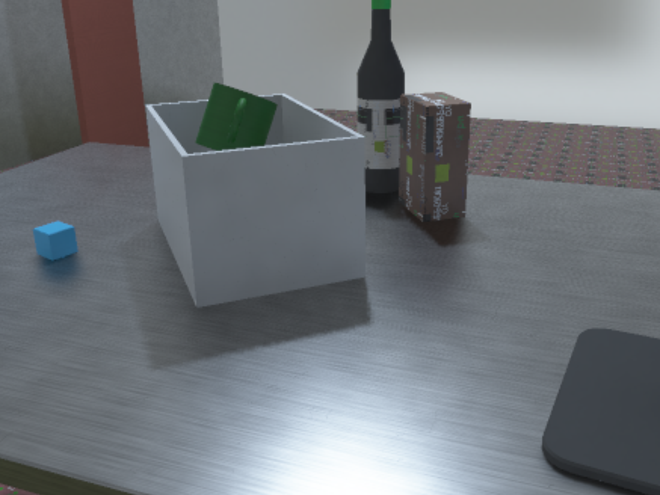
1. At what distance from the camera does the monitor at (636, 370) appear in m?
The monitor at (636, 370) sits 0.616 m from the camera.
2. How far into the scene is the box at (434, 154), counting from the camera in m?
The box at (434, 154) lies at roughly 0.966 m from the camera.
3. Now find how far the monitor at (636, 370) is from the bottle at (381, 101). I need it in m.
The estimated distance from the monitor at (636, 370) to the bottle at (381, 101) is 0.597 m.
